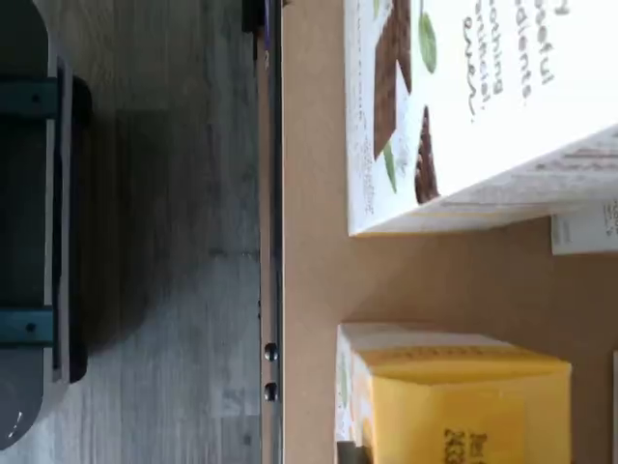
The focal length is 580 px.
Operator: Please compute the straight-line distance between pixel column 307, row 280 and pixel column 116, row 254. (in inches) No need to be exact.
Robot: 30 in
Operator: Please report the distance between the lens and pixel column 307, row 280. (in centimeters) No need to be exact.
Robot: Its depth is about 26 cm.
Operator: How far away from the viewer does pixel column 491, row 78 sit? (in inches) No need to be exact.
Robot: Somewhere near 4 in.
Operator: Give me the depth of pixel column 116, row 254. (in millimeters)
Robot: Close to 956 mm.
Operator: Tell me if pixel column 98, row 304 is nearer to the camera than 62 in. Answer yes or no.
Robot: Yes
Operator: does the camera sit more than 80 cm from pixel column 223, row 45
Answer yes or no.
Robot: Yes
